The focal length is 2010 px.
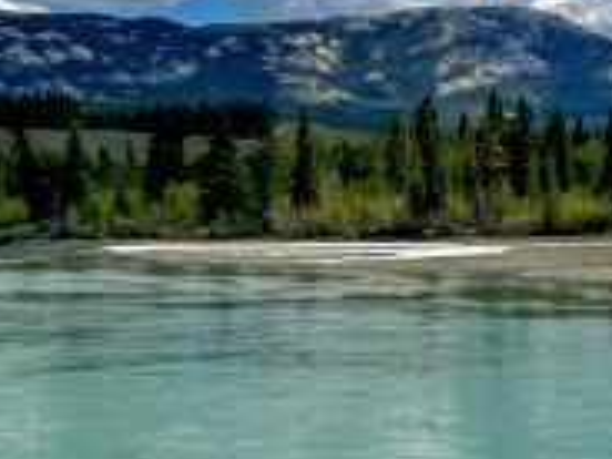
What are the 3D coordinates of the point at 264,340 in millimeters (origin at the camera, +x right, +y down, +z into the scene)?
(-858, 2414, 43795)

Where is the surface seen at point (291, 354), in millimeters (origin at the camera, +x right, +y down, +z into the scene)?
(-265, 2487, 40262)

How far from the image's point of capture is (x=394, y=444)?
2624cm

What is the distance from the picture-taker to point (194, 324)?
50.0 m

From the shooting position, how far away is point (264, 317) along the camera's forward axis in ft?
171

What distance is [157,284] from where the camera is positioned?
239ft

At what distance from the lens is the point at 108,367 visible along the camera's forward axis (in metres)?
37.9

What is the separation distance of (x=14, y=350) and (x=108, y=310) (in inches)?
559

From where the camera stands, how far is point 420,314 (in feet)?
173

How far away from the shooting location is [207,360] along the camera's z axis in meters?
39.0

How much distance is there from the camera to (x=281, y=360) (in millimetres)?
38741

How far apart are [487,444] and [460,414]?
3.35m

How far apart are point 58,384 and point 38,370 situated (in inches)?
108

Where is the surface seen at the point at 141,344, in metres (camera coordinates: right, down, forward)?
(-3.46, 2.46, 43.60)

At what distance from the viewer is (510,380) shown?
112 ft
